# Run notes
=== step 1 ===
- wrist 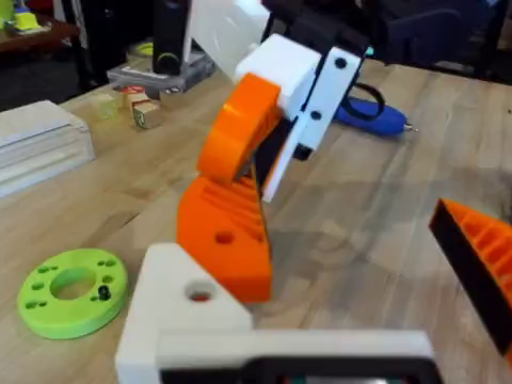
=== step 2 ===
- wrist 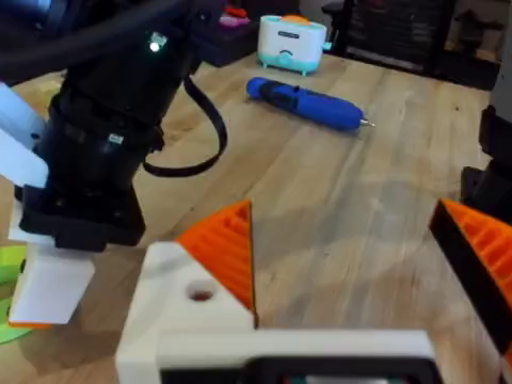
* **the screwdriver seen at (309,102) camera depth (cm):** 62
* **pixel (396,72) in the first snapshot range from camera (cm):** 86
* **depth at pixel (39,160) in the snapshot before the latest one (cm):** 49
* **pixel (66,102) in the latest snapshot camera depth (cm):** 20
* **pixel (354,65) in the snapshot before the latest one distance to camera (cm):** 22
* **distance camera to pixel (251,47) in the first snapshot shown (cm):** 27
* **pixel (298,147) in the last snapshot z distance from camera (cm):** 57
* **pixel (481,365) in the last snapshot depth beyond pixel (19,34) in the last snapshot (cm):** 13
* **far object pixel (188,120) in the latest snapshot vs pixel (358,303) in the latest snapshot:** pixel (188,120) in the latest snapshot
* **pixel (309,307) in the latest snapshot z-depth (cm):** 34
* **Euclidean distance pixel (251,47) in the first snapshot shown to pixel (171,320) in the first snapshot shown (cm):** 22
